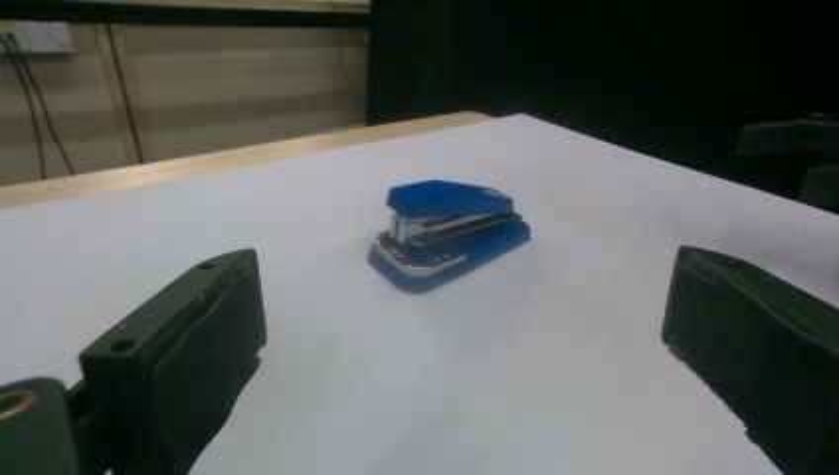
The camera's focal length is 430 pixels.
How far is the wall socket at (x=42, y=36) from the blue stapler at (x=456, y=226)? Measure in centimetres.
129.0 cm
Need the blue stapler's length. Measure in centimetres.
11.2 cm
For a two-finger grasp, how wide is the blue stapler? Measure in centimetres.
7.0 cm
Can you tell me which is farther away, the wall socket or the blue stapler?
the wall socket
